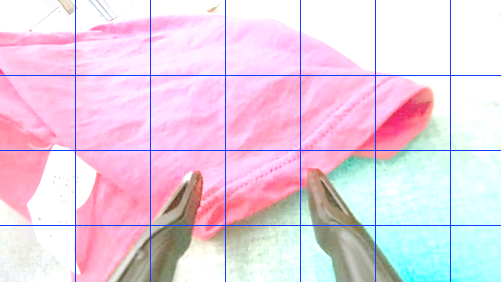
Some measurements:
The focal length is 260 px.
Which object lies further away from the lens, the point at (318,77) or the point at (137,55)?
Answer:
The point at (137,55).
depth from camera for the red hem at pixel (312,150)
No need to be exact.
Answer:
I'd say 107 mm.
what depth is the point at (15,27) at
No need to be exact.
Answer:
Roughly 2330 mm from the viewpoint.
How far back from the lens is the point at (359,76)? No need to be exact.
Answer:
The camera is 111 mm from the point at (359,76).
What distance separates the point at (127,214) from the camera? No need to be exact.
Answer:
I'd say 131 mm.
